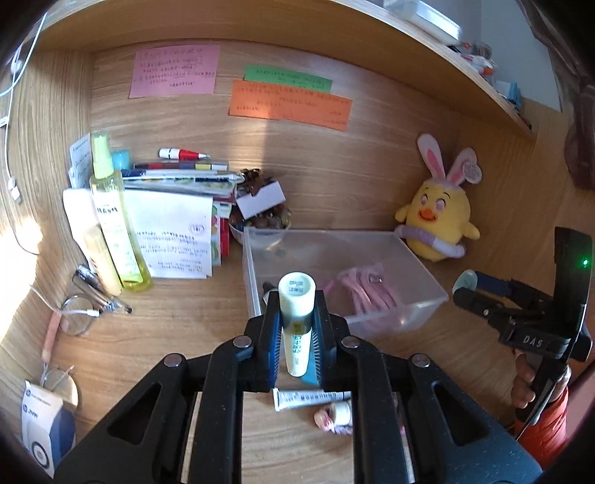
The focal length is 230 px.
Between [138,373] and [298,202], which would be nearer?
[138,373]

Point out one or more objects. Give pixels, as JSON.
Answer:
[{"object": "clear plastic bin", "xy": [420, 276]}]

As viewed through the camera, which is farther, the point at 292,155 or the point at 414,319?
the point at 292,155

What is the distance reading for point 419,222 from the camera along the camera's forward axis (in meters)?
0.43

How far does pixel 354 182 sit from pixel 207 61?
36.1 cm

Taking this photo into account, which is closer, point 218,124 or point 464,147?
point 218,124

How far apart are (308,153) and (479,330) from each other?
46.7 cm

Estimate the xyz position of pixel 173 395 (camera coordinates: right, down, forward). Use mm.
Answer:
(-35, 43, 46)

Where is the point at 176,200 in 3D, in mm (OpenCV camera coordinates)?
(-132, -44, 223)

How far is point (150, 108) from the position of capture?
0.27 metres

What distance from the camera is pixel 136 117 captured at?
10.40 inches

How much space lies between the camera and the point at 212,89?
0.28m

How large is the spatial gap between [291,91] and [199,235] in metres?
0.27

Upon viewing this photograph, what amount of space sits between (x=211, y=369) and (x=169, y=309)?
25.0 centimetres

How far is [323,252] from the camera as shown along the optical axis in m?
0.36

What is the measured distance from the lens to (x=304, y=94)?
326mm

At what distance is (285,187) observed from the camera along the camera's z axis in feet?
1.38

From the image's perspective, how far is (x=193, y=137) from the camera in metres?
0.32
